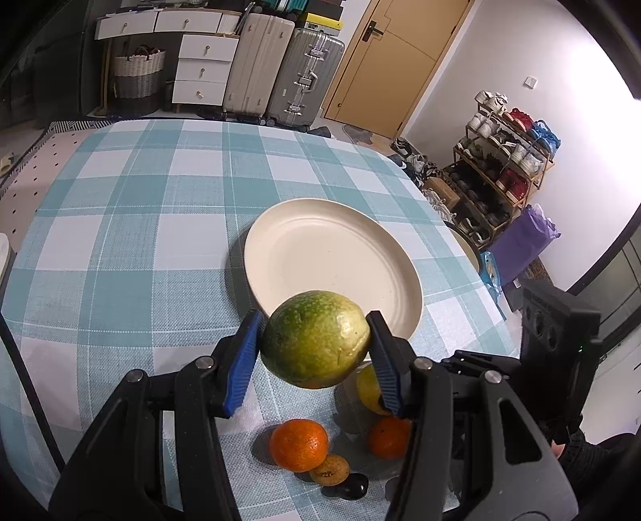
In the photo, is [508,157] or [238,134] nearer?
[238,134]

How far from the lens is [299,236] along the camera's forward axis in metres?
0.323

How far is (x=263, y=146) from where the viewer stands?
468 millimetres

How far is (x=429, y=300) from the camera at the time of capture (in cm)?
34.7

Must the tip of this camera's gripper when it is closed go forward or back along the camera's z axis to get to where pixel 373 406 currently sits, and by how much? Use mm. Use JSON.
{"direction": "forward", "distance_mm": 53}

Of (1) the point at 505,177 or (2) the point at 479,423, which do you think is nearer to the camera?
(2) the point at 479,423

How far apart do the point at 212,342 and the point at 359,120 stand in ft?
9.222

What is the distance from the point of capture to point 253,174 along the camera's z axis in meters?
0.393

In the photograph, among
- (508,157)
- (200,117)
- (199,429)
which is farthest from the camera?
(200,117)

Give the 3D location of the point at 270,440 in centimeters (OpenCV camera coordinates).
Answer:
(-3.4, 14.7, 14.8)

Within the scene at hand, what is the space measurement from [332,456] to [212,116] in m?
2.047

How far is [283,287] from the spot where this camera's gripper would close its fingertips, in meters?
0.141

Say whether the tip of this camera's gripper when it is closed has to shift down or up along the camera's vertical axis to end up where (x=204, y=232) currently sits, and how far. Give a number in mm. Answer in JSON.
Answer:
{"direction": "up", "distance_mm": 58}

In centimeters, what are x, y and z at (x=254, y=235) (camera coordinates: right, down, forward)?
(-6.8, -1.8, 27.8)

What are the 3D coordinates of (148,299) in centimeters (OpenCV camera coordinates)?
(-16.6, 4.8, 20.3)

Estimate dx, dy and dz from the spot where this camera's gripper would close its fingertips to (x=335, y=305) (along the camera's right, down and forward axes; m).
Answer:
(0.010, -0.010, -0.018)

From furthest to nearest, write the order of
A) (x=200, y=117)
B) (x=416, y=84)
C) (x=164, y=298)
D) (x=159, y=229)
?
(x=416, y=84) > (x=200, y=117) > (x=159, y=229) > (x=164, y=298)

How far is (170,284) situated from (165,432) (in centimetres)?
14.8

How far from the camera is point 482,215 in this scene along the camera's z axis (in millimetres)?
1611

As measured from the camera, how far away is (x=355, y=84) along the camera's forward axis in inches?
82.11

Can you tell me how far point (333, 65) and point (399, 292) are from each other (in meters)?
1.835

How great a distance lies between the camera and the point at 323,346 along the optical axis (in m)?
0.098

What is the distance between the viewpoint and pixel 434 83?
2.135m

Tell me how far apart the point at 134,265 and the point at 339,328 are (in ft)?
0.780

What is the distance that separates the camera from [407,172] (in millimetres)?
1988

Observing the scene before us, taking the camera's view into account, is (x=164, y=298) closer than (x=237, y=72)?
Yes

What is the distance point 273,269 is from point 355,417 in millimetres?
184
